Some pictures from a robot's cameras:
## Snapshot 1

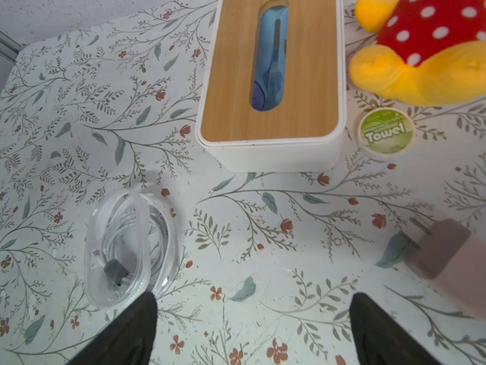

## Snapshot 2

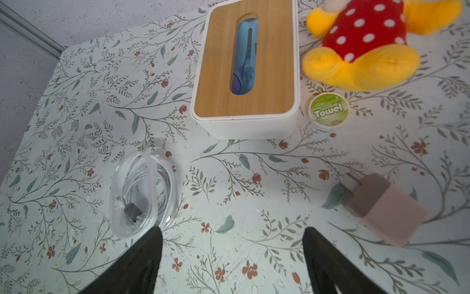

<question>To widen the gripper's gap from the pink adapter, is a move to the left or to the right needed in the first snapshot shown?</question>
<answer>Left.</answer>
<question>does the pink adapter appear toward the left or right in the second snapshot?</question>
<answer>Right.</answer>
